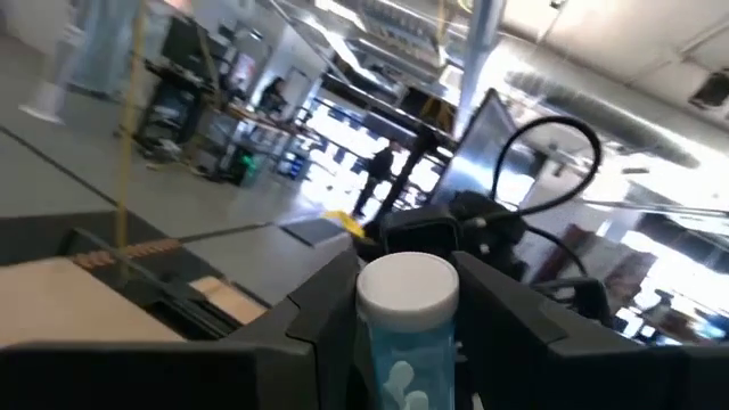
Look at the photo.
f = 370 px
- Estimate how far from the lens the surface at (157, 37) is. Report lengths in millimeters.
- Close to 4256 millimeters.
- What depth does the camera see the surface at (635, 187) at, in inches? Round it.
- Roughly 188 inches.
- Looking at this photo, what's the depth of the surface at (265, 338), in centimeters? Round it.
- Around 6 centimeters.
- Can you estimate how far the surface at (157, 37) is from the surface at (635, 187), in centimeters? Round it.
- I'd say 620 centimeters.
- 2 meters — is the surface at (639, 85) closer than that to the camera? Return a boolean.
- False
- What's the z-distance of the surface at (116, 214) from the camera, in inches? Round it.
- 99 inches, roughly.
